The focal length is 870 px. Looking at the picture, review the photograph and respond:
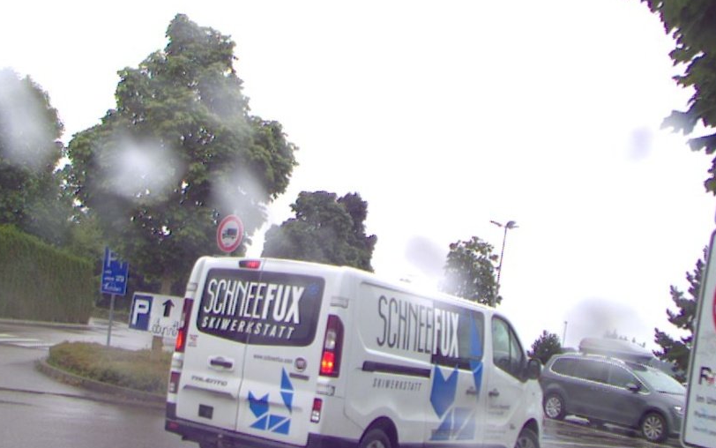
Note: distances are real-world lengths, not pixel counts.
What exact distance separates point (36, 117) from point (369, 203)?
17.6m

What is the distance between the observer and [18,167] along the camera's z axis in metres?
40.4

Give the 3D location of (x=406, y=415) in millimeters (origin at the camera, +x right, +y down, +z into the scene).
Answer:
(425, 1676, 7859)

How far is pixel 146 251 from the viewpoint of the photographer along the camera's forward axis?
1500 centimetres

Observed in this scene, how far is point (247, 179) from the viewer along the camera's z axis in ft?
50.1

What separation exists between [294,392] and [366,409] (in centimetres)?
68

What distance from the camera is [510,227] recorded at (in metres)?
48.8

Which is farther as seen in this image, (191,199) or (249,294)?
(191,199)

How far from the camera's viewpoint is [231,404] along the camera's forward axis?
7.22 metres

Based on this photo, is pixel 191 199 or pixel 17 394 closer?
pixel 17 394

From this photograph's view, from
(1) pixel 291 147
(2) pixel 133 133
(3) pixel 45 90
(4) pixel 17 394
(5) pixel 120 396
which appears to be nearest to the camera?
(4) pixel 17 394

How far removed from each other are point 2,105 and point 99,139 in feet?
88.9

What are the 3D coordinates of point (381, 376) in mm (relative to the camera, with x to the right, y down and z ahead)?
(194, 1273, 7506)

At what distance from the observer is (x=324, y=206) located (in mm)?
37122

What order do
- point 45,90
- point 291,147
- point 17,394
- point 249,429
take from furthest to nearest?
point 45,90
point 291,147
point 17,394
point 249,429

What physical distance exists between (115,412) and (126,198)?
6238 millimetres

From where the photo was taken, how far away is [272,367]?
7.10m

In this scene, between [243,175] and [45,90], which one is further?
[45,90]

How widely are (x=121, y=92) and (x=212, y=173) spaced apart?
9.54 feet

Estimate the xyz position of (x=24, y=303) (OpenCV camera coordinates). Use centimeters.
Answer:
(-1309, 296, 3290)

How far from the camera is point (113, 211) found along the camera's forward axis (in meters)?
16.2

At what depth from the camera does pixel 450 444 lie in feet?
28.1

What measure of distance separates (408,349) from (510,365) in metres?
2.63
